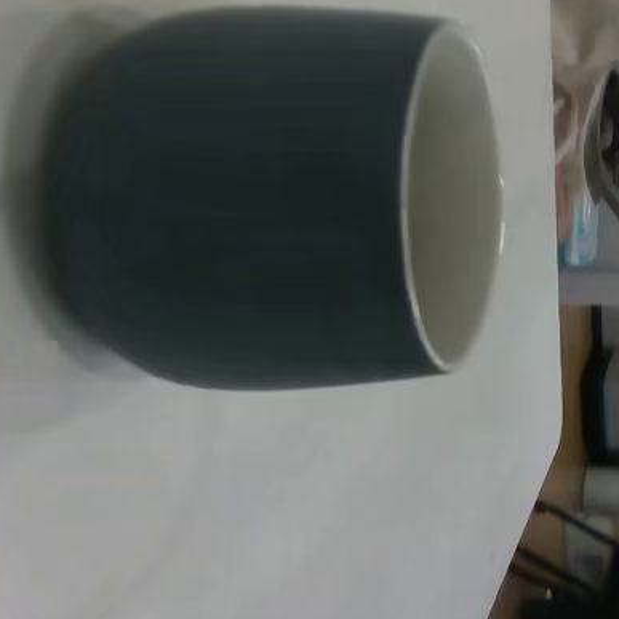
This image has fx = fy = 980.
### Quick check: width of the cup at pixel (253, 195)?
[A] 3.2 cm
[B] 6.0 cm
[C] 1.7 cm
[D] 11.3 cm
[D] 11.3 cm

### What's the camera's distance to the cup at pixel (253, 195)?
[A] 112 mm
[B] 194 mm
[B] 194 mm

